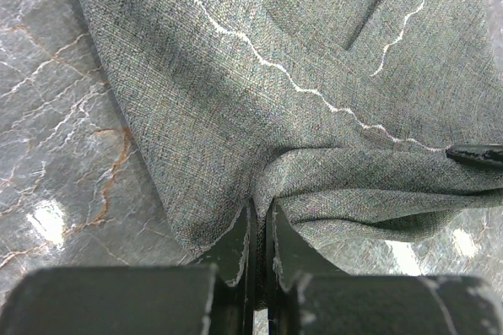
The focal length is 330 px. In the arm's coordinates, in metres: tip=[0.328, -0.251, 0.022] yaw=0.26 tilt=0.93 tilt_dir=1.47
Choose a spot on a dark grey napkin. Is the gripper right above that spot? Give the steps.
Dark grey napkin: at (314, 85)
Spot straight below the gripper: (253, 204)
Error right in the image: about 0.028 m
Error up in the image: about 0.057 m
Image right, in the arm's axes = (cos(yaw), sin(yaw)) = (cos(0.26), sin(0.26)) = (0.966, 0.257)
Image up, in the arm's axes = (-sin(yaw), cos(yaw)) = (-0.257, 0.966)
Move = error right * image right + error up * image up = 0.028 * (0.966, 0.257) + 0.057 * (-0.257, 0.966) = (0.012, 0.062) m
Goal = tip + move = (0.328, -0.251) + (0.012, 0.062) = (0.340, -0.189) m
Distance to move = sqrt(0.012^2 + 0.062^2) = 0.063 m
Lined up (within 0.02 m)? 0.063 >= 0.02, so no
